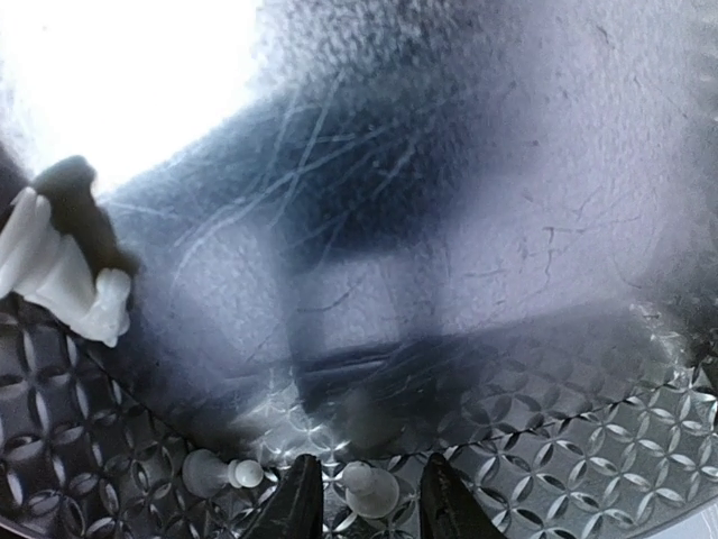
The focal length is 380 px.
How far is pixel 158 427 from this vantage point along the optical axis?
90mm

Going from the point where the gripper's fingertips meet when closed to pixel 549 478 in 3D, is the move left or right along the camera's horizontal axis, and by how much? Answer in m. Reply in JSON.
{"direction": "right", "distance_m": 0.050}

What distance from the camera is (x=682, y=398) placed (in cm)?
8.7

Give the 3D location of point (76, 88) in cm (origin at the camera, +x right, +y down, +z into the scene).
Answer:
(-3.9, -2.4, 3.7)

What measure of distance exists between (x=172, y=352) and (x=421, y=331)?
0.05 metres

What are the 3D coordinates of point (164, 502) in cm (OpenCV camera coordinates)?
(-5.4, 6.4, 8.0)

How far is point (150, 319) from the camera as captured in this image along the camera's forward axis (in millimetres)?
65

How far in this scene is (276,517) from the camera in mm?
62

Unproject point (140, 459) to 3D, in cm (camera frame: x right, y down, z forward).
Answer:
(-5.8, 5.0, 7.8)

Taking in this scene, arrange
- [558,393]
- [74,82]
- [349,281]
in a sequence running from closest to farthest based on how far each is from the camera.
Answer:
1. [74,82]
2. [349,281]
3. [558,393]

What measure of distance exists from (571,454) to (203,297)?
0.10 metres

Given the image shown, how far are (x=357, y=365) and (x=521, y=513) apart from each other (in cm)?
6.5

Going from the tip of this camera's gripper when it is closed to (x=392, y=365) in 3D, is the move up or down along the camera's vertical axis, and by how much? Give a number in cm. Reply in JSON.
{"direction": "up", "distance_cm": 3.4}

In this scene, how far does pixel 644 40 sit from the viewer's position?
0.04m

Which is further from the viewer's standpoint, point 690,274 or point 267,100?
point 690,274

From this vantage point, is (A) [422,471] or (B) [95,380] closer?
(B) [95,380]

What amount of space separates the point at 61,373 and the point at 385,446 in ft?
0.28

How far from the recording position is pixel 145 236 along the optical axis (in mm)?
54

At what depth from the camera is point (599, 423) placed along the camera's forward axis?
0.09 m

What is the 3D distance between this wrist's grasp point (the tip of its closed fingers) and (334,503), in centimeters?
1.8

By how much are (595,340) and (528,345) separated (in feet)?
0.06

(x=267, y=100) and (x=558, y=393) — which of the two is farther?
(x=558, y=393)

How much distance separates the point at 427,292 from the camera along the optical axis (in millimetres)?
64

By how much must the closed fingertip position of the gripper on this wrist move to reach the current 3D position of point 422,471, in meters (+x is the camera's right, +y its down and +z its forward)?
(0.015, 0.005, 0.007)

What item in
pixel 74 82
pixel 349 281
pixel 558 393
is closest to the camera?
pixel 74 82

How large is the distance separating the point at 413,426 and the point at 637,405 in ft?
0.24

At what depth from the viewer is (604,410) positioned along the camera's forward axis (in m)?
0.10
